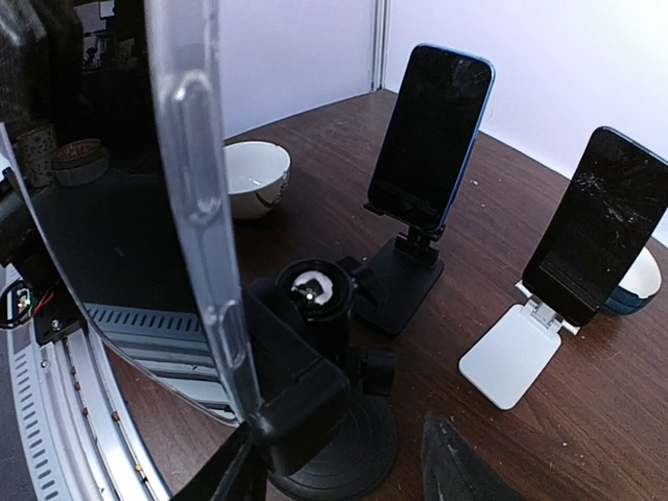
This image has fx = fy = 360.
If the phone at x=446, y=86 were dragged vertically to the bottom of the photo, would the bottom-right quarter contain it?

yes

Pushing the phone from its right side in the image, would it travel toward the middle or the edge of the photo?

the middle

